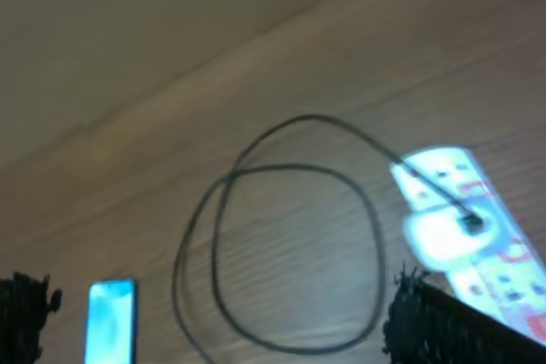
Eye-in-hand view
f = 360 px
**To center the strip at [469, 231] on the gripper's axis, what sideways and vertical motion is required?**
190 mm right, then 91 mm down

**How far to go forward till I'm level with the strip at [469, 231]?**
158 mm

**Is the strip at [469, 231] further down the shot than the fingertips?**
no

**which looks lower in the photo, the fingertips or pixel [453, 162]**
the fingertips

